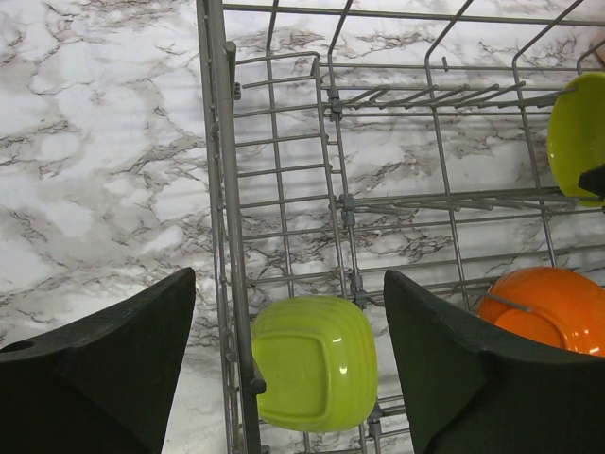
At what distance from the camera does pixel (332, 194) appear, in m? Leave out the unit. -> 0.362
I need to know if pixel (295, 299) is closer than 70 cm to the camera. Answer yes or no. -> Yes
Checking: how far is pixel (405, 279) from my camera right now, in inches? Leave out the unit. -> 5.1
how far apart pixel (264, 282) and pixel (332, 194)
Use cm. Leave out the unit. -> 10.8
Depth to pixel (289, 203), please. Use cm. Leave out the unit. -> 38.4
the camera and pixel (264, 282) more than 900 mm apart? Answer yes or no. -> No
